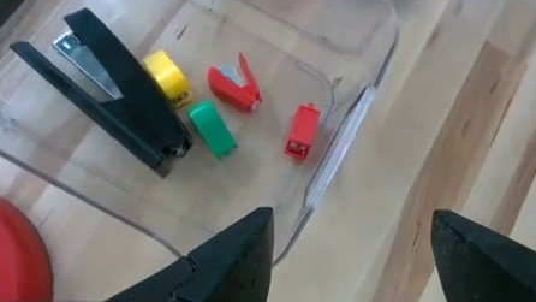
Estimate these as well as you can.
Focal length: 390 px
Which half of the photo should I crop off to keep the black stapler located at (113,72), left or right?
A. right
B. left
A
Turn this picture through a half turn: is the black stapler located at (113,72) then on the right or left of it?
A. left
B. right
B
